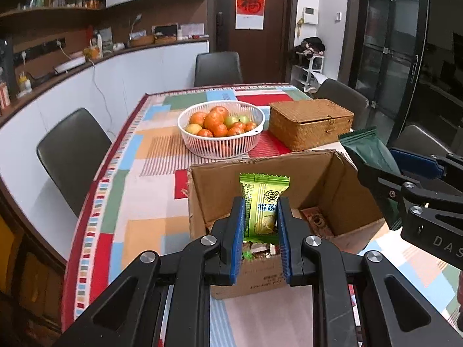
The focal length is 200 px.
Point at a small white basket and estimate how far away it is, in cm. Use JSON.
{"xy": [216, 148], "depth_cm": 50.0}
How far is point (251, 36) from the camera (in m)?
2.103
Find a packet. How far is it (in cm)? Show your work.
Location: (262, 189)
Edges: (258, 242), (265, 174)
Size in pixels = √((265 - 258)² + (242 - 174)²) = 68 px
True size ≈ 4.4 cm
Depth = focal length · true size / size in pixels = 200 · 4.4 / 68 = 12.9 cm
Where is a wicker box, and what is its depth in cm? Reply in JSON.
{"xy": [304, 124], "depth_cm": 53.4}
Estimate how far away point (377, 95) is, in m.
1.522
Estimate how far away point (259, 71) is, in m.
2.384
